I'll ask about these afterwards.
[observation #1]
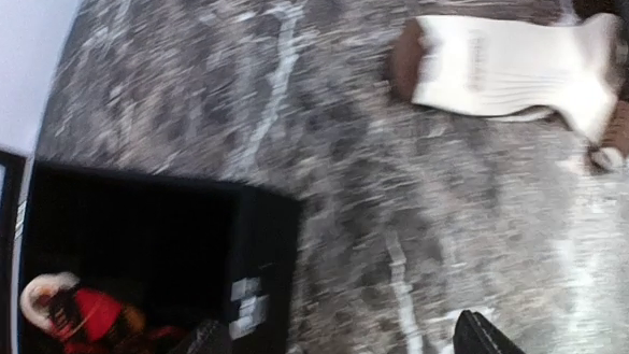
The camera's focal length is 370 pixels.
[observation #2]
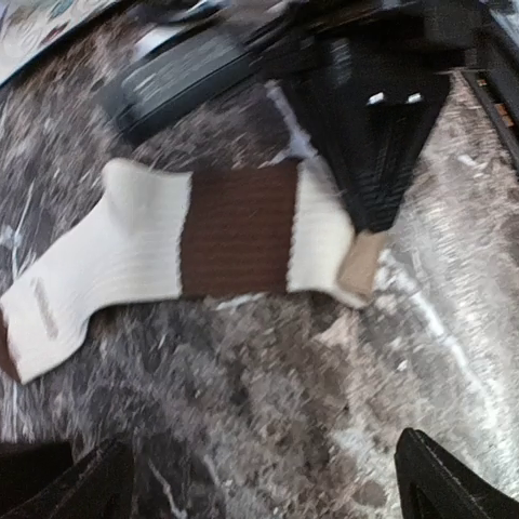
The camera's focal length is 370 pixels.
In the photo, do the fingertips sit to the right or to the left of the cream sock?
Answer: right
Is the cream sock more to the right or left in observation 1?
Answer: right
